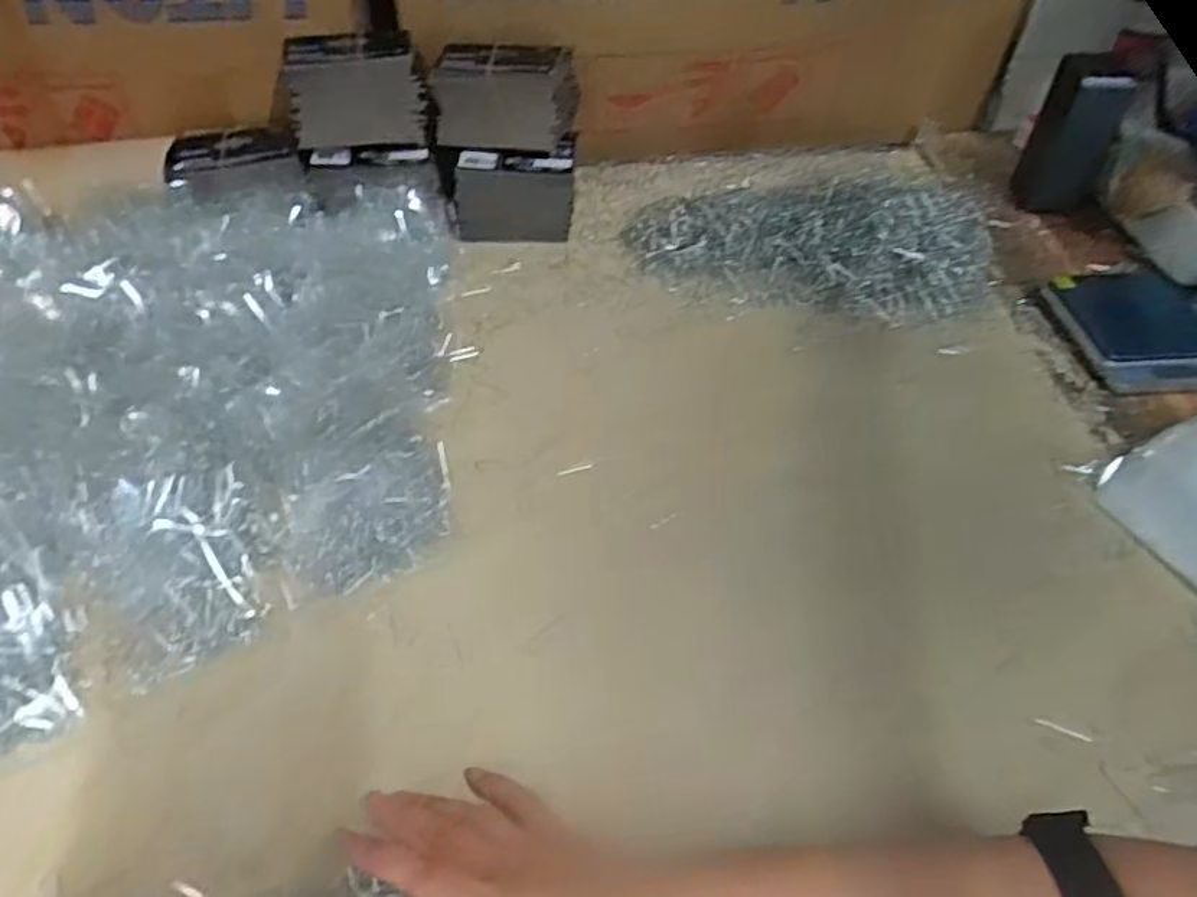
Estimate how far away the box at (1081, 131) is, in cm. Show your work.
Endpoints: (1110, 51), (1042, 212)
Real size ≈ 15.4 cm
Apparent size = √((1110 − 1042)² + (212 − 51)²) = 175 px
Focal length ≈ 820 px
Depth = focal length × real size / apparent size = 820 × 15.4 / 175 = 72.2 cm
